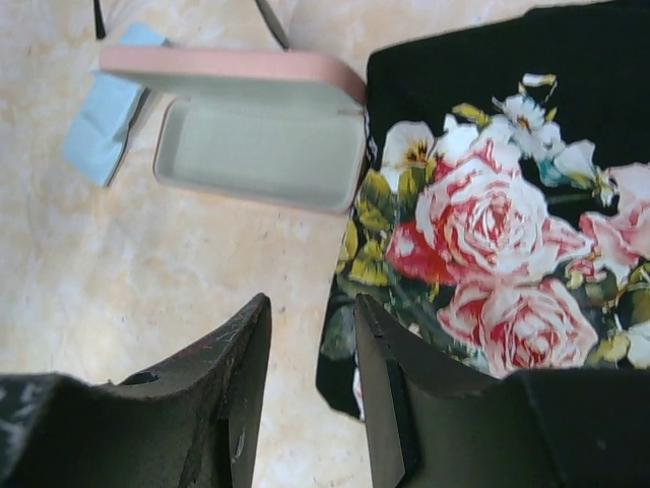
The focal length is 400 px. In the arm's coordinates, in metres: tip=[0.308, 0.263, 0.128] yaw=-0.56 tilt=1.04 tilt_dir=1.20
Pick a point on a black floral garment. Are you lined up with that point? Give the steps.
Black floral garment: at (498, 233)
Where the gripper would land if lowered straight down: (373, 302)
Gap right in the picture ≈ 0.073 m
Gap up in the picture ≈ 0.036 m
Picture right, in the arm's axes = (cos(yaw), sin(yaw)) = (cos(-0.56), sin(-0.56)) = (0.847, -0.531)
Picture up, in the arm's axes = (-sin(yaw), cos(yaw)) = (0.531, 0.847)
Move = gap right × picture right + gap up × picture up = 0.073 × (0.847, -0.531) + 0.036 × (0.531, 0.847) = (0.081, -0.008) m
Target = tip + move = (0.308, 0.263) + (0.081, -0.008) = (0.389, 0.255) m
Distance to move = √(0.081² + (-0.008)²) = 0.081 m
Lined up (within 0.02 m)? 0.081 ≥ 0.02, so no
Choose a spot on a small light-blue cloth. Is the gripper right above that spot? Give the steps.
Small light-blue cloth: at (95, 141)
Where the gripper would land if lowered straight down: (373, 302)
Gap right in the picture ≈ -0.232 m
Gap up in the picture ≈ 0.133 m
Picture right, in the arm's axes = (cos(yaw), sin(yaw)) = (cos(-0.56), sin(-0.56)) = (0.847, -0.531)
Picture up, in the arm's axes = (-sin(yaw), cos(yaw)) = (0.531, 0.847)
Move = gap right × picture right + gap up × picture up = -0.232 × (0.847, -0.531) + 0.133 × (0.531, 0.847) = (-0.126, 0.236) m
Target = tip + move = (0.308, 0.263) + (-0.126, 0.236) = (0.182, 0.499) m
Distance to move = √((-0.126)² + 0.236²) = 0.268 m
Lined up (within 0.02 m)? 0.268 ≥ 0.02, so no
